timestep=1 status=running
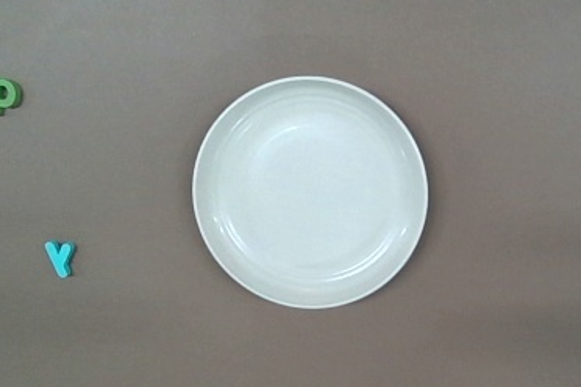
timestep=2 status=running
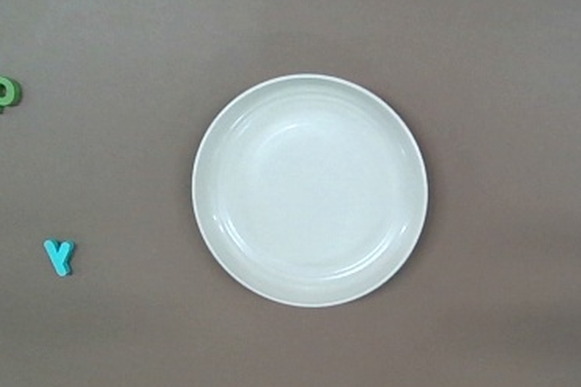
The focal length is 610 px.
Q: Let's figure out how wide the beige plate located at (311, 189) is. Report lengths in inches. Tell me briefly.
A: Around 7.9 inches, I'd say.
